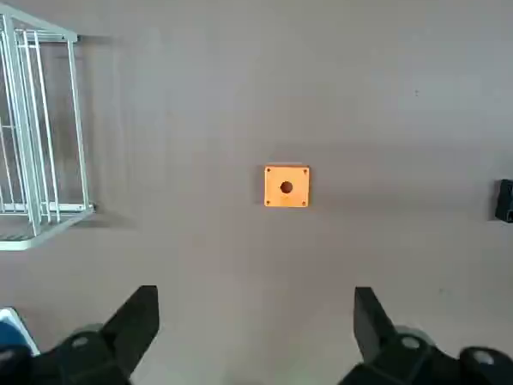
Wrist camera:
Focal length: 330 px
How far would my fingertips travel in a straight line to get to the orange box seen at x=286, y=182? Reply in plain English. Around 43.8 centimetres, I'd say.
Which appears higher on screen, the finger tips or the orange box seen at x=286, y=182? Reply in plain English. In the image, the orange box seen at x=286, y=182 appears higher than the finger tips.
